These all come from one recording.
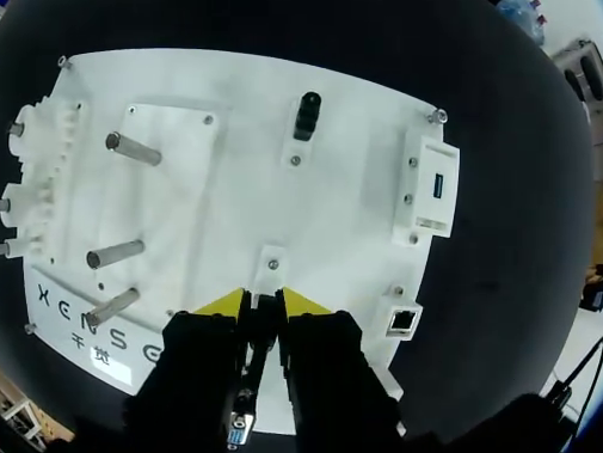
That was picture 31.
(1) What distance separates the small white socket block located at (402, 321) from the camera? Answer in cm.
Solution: Around 12.7 centimetres.
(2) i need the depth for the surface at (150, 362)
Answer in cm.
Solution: It's 12.8 centimetres away.
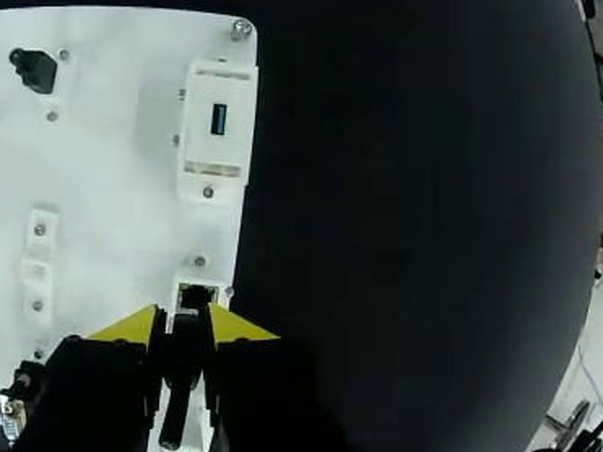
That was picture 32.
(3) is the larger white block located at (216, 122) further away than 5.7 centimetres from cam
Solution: yep
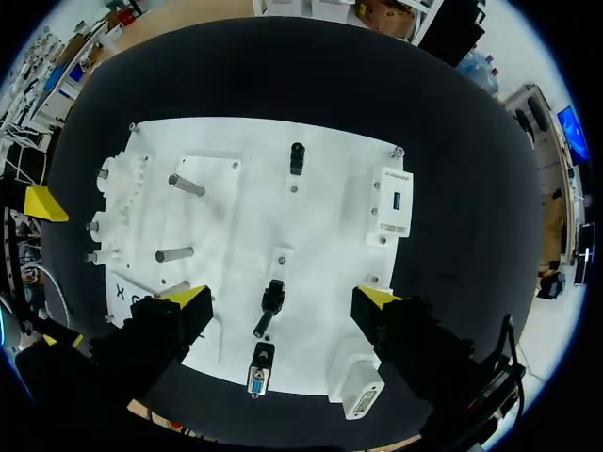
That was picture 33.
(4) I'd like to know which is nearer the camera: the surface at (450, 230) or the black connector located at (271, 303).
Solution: It's the black connector located at (271, 303).
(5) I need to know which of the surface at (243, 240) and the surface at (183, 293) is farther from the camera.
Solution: The surface at (243, 240) is further.
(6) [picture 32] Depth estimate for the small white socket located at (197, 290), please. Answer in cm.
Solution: 13.8 centimetres, roughly.
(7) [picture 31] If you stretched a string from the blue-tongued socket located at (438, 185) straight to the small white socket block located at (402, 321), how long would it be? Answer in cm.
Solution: It's about 7.5 centimetres.
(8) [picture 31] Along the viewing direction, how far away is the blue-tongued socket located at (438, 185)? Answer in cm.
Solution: Roughly 11.6 centimetres from the viewpoint.
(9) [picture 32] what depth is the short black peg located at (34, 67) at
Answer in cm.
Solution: Estimated at 8.8 centimetres.
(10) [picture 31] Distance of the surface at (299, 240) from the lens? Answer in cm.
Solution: The depth is 13.1 centimetres.
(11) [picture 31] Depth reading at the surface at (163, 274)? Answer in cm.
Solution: 12.3 centimetres or so.
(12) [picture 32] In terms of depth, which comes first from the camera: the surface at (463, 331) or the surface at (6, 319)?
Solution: Looks like the surface at (6, 319).
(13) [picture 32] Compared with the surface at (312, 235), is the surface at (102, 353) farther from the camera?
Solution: nope
